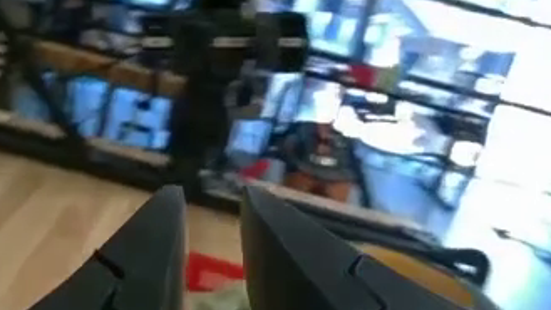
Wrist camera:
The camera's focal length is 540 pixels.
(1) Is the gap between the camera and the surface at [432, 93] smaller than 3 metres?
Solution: no
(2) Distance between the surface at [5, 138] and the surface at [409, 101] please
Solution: roughly 3.75 metres
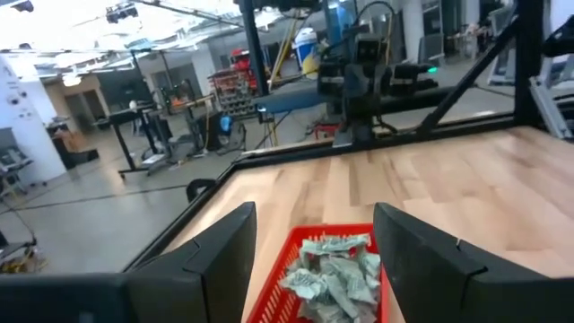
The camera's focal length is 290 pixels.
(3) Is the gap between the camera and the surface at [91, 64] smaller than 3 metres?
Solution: no
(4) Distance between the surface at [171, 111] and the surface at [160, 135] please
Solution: roughly 0.40 metres
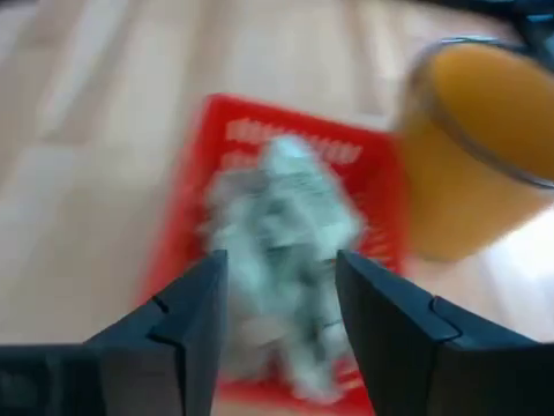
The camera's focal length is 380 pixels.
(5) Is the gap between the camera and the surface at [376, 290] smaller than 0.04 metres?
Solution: no
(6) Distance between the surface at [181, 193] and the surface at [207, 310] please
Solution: roughly 0.11 metres
